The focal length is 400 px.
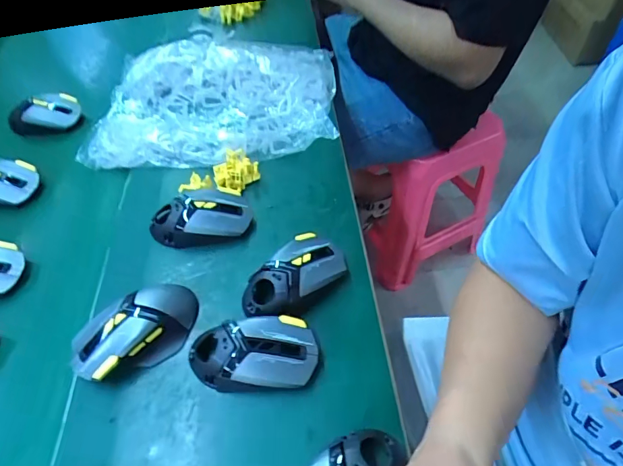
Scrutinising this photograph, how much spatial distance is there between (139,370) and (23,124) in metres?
0.508

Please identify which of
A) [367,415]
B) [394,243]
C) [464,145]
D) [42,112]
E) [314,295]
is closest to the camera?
[367,415]

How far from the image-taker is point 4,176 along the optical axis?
1.776ft

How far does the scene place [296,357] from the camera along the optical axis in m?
0.364

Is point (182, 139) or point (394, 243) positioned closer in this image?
point (182, 139)

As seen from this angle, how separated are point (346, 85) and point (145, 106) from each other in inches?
15.49

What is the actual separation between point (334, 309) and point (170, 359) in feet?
0.543

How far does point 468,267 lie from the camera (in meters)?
1.246

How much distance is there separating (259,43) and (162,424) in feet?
2.236

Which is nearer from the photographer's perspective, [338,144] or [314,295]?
[314,295]

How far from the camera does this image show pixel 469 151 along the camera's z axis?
36.73 inches

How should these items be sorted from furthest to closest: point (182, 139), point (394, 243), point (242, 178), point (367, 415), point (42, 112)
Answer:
point (394, 243) → point (42, 112) → point (182, 139) → point (242, 178) → point (367, 415)

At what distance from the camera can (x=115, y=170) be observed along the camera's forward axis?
57.5cm

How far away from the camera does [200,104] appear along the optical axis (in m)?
0.671

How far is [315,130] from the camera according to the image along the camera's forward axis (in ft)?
1.815

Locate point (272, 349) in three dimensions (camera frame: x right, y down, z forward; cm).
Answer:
(-3.5, 10.6, 36.0)

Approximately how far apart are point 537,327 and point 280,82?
515 mm

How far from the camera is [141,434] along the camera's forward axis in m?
0.348

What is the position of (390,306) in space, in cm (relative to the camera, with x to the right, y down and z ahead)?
(24.2, 22.7, 122.6)

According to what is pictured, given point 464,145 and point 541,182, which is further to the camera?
point 464,145

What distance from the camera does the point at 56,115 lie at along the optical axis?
25.25 inches

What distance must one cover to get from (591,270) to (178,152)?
0.495 metres

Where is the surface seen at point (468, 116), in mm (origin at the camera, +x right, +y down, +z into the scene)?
(334, -246, 843)
